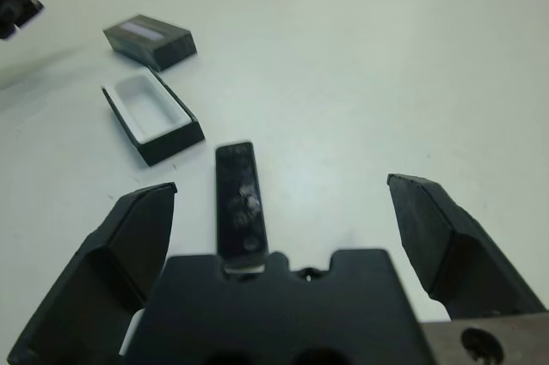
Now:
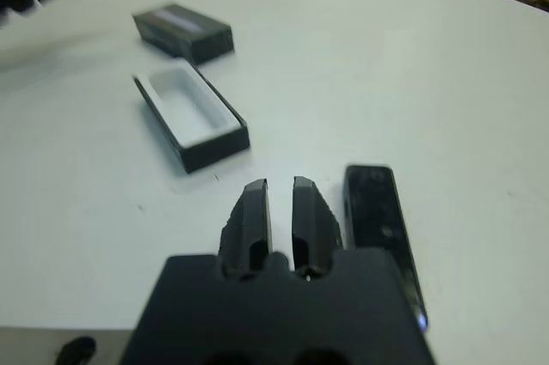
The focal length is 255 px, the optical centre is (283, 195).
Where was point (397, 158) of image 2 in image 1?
[334, 137]
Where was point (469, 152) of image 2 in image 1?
[399, 125]
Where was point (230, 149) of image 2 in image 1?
[186, 141]
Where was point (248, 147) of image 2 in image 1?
[203, 138]
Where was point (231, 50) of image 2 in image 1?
[195, 53]
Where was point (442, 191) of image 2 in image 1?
[370, 162]
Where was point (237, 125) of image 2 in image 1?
[188, 120]
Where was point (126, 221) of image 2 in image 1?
[96, 209]
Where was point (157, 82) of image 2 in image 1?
[122, 89]
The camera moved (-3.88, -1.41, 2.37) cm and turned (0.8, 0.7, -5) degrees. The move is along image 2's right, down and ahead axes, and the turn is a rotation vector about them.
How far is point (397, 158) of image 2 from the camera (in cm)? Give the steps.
In image 1: (334, 137)
Lens distortion: small
Corrected for the turn = (334, 137) rotated by (-0.8, -0.7, 5) degrees = (335, 145)
Shift in x = 335 - 397 = -62 px
Pixels from centre = 335 - 283 = 52 px
Depth = (focal length * move right - pixels from centre * move ahead) / shift = (255 * (-3.88) - 52 * 2.37) / (-62) = (-989.4 - 123.24) / (-62) = -1112.64 / (-62) = 17.9 cm
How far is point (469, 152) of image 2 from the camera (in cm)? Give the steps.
In image 1: (399, 125)
Lens distortion: small
Corrected for the turn = (399, 125) rotated by (-0.8, -0.7, 5) degrees = (400, 139)
Shift in x = 400 - 469 = -69 px
Pixels from centre = 400 - 283 = 117 px
Depth = (focal length * move right - pixels from centre * move ahead) / shift = (255 * (-3.88) - 117 * 2.37) / (-69) = (-989.4 - 277.29) / (-69) = -1266.69 / (-69) = 18.4 cm
